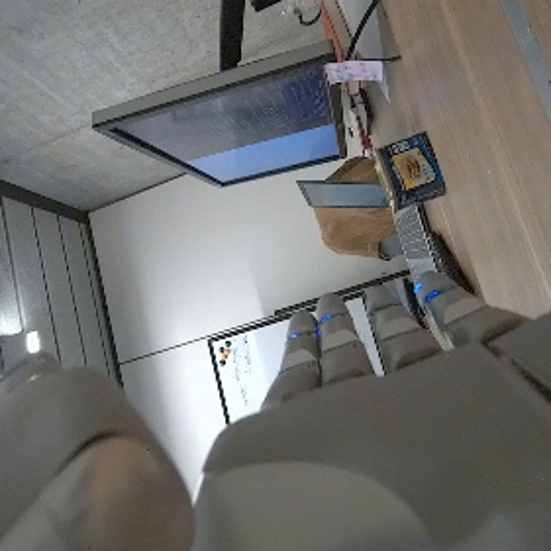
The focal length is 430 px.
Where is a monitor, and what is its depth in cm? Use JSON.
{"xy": [242, 126], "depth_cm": 79.2}
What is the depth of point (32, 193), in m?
2.241
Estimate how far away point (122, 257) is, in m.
2.550
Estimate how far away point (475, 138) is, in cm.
39.0
